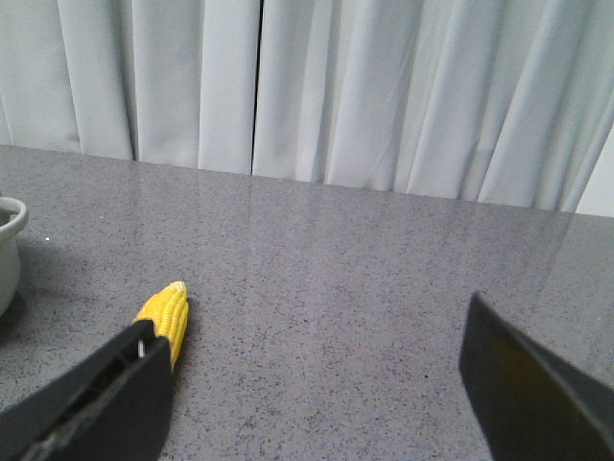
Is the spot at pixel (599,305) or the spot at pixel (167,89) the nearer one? The spot at pixel (599,305)
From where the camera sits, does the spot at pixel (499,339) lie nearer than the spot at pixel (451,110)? Yes
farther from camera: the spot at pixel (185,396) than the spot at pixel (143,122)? No
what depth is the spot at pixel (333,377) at 43.0 centimetres
